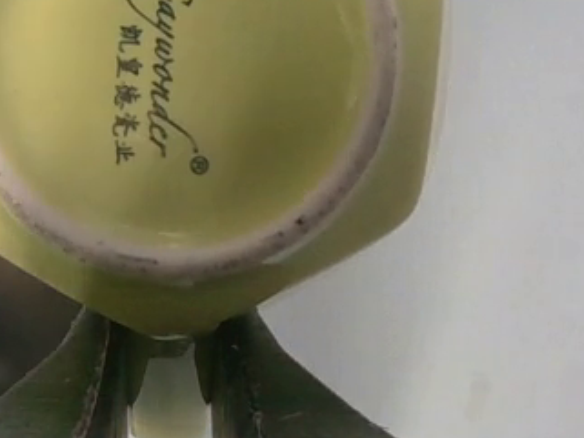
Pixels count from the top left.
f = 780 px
The camera is separated from point (182, 179) by 7.9 cm.
The distance of point (182, 179) from point (246, 29) is about 1.6 cm.
Looking through the camera, point (246, 29) is about 7.7 cm away.
